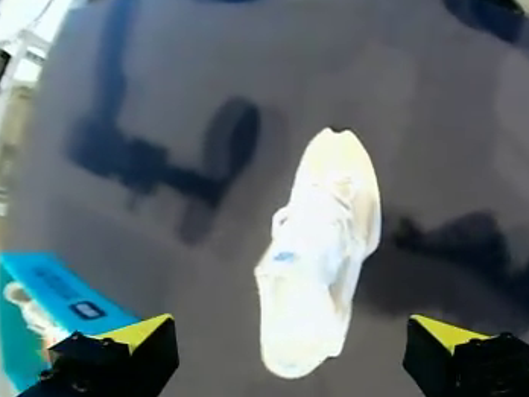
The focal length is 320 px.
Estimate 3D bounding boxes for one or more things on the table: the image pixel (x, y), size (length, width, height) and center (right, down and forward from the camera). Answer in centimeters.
white shoe: [307, 276]; [25.9, 9.7, 15.4]; [6.1, 5.5, 32.3] cm

